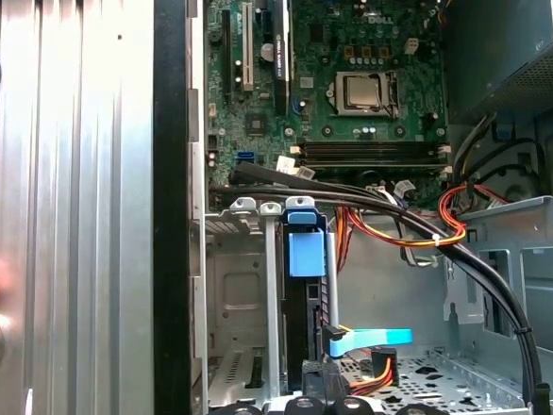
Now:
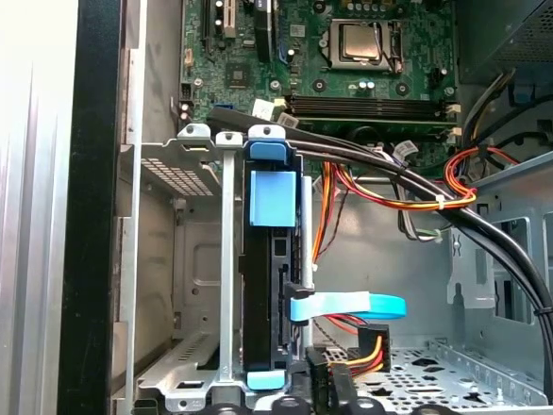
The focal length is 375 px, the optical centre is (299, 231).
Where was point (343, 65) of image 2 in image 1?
[347, 113]
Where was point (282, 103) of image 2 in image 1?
[297, 150]
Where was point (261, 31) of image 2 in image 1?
[281, 96]
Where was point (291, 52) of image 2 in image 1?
[302, 103]
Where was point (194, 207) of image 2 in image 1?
[222, 241]
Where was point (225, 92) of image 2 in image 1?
[245, 140]
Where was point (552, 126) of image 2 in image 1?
[530, 159]
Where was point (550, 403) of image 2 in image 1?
[526, 405]
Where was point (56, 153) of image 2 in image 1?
[97, 197]
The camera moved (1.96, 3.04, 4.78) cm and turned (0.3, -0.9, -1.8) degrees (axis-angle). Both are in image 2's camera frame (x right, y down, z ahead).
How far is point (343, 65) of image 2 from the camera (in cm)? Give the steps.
In image 1: (347, 113)
Lens distortion: small
Corrected for the turn = (347, 113) rotated by (-0.3, 0.9, 1.8) degrees = (357, 117)
Disparity in y = 117 - 65 = 52 px
Pixels from centre = 117 - 231 = -114 px
Depth = (focal length * move down - pixels from centre * move ahead) / disparity = (375 * 3.04 - (-114) * 4.78) / 52 = (1140 - (-544.92)) / 52 = 1684.92 / 52 = 32.4 cm
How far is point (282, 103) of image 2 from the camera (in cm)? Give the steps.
In image 1: (297, 150)
Lens distortion: small
Corrected for the turn = (297, 150) rotated by (-0.3, 0.9, 1.8) degrees = (305, 152)
Disparity in y = 152 - 103 = 49 px
Pixels from centre = 152 - 231 = -79 px
Depth = (focal length * move down - pixels from centre * move ahead) / disparity = (375 * 3.04 - (-79) * 4.78) / 49 = (1140 - (-377.62)) / 49 = 1517.62 / 49 = 31.0 cm
